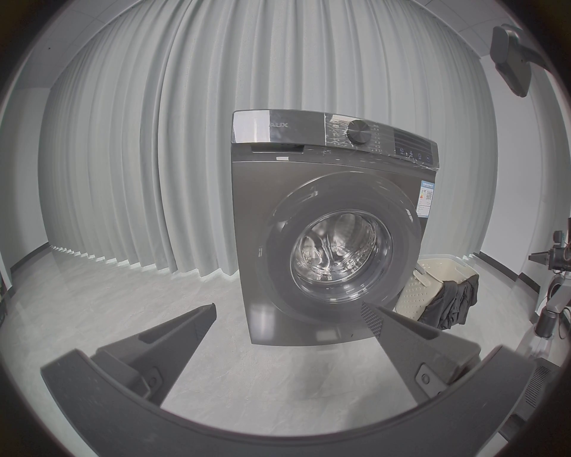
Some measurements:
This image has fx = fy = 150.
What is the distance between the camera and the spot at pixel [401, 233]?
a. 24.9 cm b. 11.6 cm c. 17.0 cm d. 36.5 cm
d.
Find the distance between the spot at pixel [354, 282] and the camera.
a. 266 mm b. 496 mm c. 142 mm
b.
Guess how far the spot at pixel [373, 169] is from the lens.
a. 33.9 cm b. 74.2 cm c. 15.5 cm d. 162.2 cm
a.
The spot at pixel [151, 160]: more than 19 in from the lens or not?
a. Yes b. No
a.
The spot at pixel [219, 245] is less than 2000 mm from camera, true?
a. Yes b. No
a.
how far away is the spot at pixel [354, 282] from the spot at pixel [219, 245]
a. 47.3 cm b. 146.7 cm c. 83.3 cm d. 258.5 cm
c.
